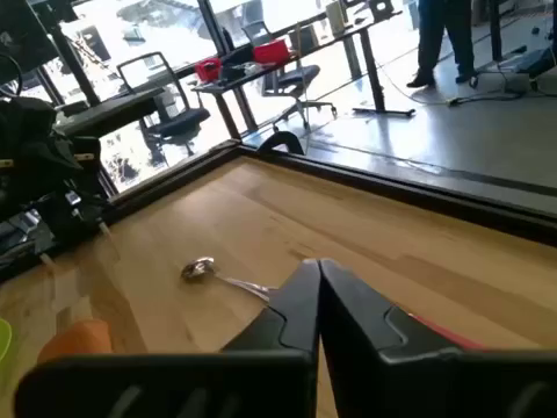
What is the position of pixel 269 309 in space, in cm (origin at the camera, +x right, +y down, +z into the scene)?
(-0.2, 2.0, 7.4)

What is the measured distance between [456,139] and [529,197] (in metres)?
0.89

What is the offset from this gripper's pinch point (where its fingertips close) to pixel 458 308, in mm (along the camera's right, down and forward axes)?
(130, 60, 186)

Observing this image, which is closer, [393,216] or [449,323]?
[449,323]

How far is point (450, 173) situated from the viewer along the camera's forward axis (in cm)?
218.8

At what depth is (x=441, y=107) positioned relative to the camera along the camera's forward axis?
313.8cm

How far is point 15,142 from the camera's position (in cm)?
52.5

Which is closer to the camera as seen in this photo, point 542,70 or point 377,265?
point 377,265

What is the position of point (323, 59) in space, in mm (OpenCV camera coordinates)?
(477, -1585, 4011)

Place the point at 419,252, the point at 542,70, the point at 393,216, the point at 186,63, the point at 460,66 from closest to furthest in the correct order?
the point at 419,252 → the point at 393,216 → the point at 542,70 → the point at 460,66 → the point at 186,63

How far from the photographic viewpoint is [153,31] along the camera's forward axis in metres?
3.48

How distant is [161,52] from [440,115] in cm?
250.1

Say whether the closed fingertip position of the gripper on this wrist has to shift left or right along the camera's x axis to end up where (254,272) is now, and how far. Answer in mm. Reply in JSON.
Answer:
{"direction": "left", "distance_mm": 39}

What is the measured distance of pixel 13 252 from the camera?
0.71 metres

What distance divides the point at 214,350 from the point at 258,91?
375.4 centimetres

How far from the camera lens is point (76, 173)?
0.54 meters

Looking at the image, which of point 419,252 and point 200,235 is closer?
point 419,252

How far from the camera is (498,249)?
1.095ft

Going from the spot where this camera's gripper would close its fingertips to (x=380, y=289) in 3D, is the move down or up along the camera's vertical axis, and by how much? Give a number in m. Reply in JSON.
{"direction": "down", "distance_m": 0.054}

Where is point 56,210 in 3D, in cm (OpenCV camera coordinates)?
(-39.7, 0.3, 67.8)

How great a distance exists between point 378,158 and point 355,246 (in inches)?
95.37

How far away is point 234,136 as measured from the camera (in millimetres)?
3045

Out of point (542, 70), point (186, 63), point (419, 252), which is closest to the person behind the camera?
point (419, 252)

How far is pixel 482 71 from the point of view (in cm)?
315.5

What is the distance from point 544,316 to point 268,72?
8.259 feet

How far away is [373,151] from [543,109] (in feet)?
3.75

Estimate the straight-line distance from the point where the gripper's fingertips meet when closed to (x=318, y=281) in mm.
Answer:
20
